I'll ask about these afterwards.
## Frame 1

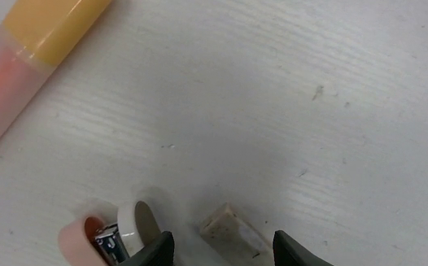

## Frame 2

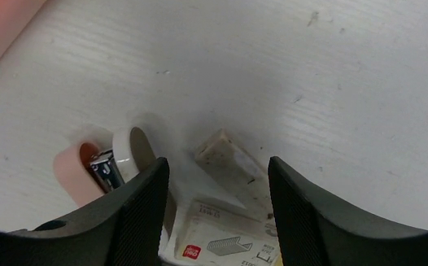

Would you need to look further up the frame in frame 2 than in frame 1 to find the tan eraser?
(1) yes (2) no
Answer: 1
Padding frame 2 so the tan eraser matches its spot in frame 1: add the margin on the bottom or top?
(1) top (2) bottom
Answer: 1
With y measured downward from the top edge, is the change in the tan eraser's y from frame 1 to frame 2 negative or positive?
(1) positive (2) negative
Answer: 2
